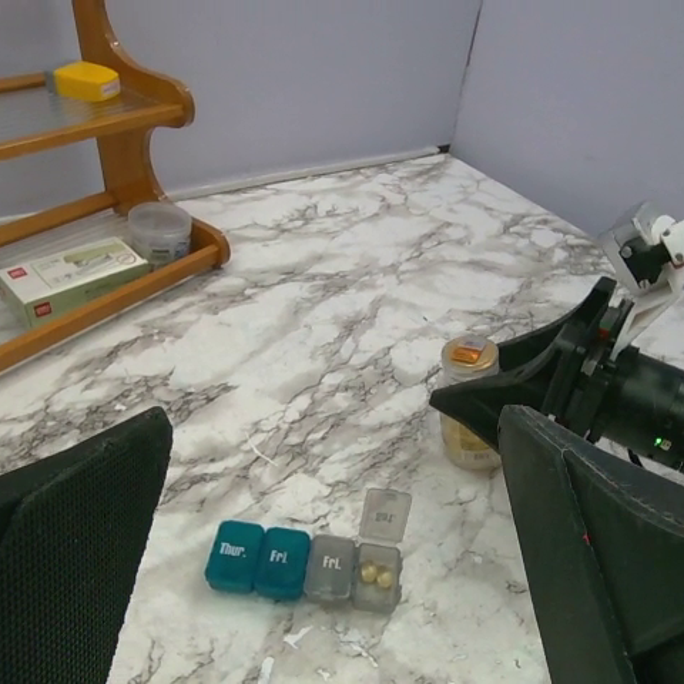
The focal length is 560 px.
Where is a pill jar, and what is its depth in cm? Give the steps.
Pixel: (160, 227)
Opposite edges: (130, 235), (190, 235)
Size in pixels = 190 - 130 = 60 px
Real size ~ 5.6 cm
Depth = focal length * real size / size in pixels = 560 * 5.6 / 60 = 52.3 cm
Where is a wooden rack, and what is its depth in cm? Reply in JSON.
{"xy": [26, 120], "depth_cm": 45.1}
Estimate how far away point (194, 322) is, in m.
0.521
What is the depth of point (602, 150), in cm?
76.8
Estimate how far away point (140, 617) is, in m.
0.318
